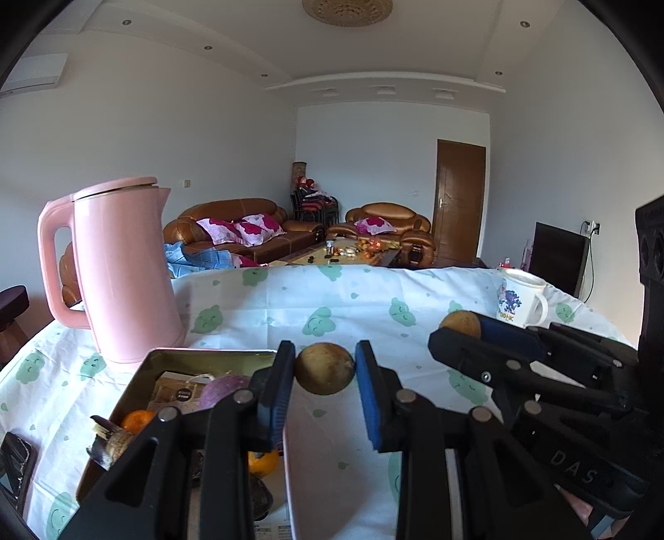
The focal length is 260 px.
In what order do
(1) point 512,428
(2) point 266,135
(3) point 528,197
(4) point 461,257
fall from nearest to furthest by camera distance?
(1) point 512,428, (3) point 528,197, (2) point 266,135, (4) point 461,257

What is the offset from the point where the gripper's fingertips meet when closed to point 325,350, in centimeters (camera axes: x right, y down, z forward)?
(0.0, -0.5, -1.9)

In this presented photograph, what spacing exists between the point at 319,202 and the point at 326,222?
1.117 ft

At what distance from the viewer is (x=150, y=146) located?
1.828m

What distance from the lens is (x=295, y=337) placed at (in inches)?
13.94

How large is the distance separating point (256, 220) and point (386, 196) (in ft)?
7.651

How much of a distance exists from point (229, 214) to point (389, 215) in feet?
7.678

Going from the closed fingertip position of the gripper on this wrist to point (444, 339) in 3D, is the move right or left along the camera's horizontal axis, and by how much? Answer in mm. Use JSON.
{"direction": "right", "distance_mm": 59}

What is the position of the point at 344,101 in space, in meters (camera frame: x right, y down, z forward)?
(0.353, -3.331, 3.742)

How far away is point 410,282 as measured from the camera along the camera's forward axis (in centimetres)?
45.6

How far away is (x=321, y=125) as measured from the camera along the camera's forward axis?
4059mm

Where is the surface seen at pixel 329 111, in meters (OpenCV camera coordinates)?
(0.090, -3.193, 3.929)

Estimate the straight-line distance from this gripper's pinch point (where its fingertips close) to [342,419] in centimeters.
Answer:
12.9

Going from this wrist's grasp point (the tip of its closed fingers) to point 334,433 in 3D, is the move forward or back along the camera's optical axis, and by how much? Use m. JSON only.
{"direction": "forward", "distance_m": 0.070}

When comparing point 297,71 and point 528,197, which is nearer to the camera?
point 528,197

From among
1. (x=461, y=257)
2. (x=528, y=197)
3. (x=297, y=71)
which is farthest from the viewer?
(x=461, y=257)

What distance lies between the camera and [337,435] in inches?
7.82

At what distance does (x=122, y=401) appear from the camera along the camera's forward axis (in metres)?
0.147

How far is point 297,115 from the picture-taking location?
413.0cm

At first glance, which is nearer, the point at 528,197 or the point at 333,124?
the point at 528,197

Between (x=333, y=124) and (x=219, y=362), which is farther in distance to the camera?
(x=333, y=124)

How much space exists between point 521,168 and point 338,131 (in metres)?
3.128

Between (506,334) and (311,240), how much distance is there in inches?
130.39

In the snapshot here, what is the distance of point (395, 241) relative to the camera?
3.101 metres

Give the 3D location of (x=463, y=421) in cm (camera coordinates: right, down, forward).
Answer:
(4.5, 4.5, 6.5)

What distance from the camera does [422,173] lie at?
3.761 meters

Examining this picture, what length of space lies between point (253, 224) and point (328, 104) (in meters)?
3.036
